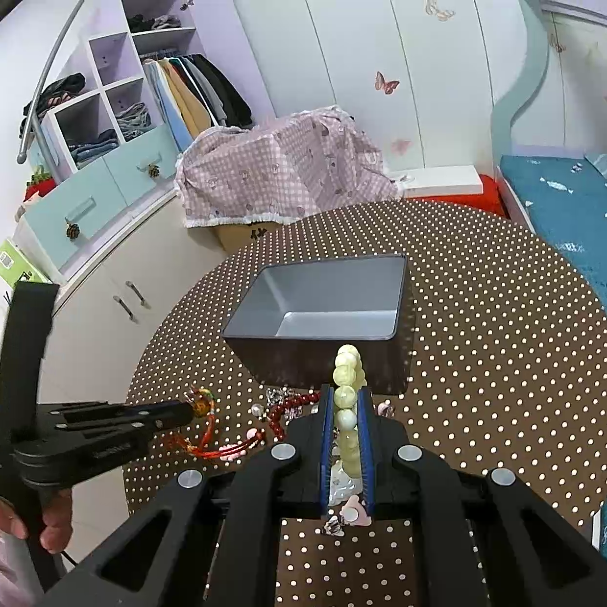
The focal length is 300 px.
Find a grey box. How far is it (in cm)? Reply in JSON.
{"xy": [299, 312], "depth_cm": 33.1}
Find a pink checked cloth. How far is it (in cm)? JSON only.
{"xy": [290, 169], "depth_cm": 87.2}
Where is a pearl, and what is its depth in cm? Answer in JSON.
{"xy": [345, 397], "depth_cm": 11.9}
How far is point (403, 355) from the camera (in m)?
0.21
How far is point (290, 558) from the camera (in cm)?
15.7
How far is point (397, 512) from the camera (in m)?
0.06
